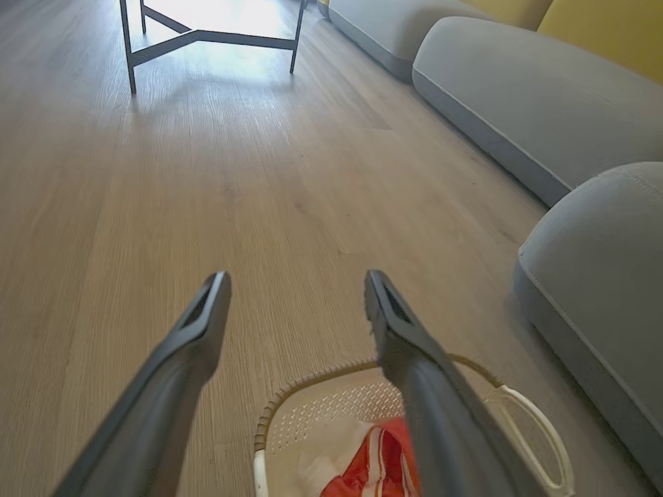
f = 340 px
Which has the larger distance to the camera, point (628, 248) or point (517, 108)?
Point (517, 108).
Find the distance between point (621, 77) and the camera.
40.3 in.
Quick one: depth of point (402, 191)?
38.2 in.
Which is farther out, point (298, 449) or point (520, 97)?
Point (520, 97).
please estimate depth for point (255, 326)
22.1 in.
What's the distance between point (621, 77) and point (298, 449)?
52.4 in.
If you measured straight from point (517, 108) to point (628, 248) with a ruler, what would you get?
29.9 in.
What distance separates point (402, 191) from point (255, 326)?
23.5 in.
